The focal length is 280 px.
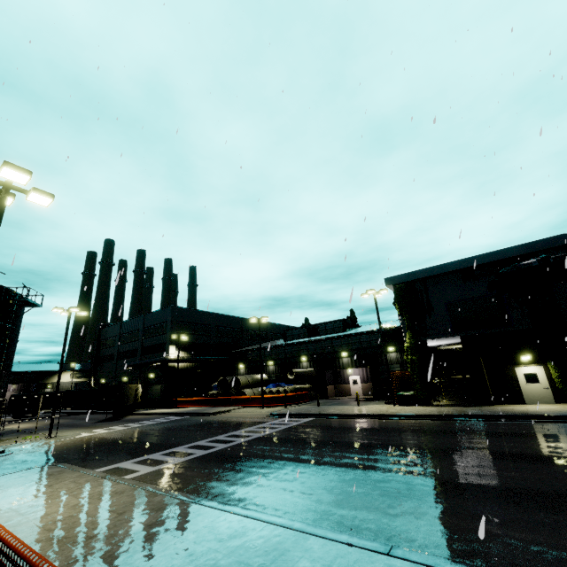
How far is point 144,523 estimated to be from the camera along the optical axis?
21.4 feet

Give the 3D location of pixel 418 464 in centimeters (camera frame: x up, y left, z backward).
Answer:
(-627, -467, -980)

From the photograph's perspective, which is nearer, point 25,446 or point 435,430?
point 435,430

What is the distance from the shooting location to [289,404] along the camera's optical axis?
31.0m

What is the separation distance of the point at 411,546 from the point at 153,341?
154ft

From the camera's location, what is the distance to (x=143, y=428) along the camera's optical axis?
78.1ft

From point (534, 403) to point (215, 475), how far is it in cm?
2101

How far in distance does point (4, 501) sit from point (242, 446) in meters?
8.79

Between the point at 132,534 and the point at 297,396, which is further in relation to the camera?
the point at 297,396

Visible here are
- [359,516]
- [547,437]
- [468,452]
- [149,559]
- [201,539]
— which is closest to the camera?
[149,559]

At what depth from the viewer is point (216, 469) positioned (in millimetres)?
10961

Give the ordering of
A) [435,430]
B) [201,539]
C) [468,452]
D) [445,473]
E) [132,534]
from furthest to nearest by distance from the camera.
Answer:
[435,430], [468,452], [445,473], [132,534], [201,539]

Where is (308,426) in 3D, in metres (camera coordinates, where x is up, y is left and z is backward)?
(-9.44, -1.67, -18.70)

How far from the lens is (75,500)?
8.24 meters

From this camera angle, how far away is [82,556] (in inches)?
211

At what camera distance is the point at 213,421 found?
81.6ft

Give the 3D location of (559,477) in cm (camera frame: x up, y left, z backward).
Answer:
(-539, -765, -786)

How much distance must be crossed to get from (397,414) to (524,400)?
8658 millimetres

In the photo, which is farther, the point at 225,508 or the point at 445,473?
the point at 445,473

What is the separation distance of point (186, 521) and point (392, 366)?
1212 inches

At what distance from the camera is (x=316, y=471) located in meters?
9.89

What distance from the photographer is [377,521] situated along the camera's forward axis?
20.8ft

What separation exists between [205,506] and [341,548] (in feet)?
12.5
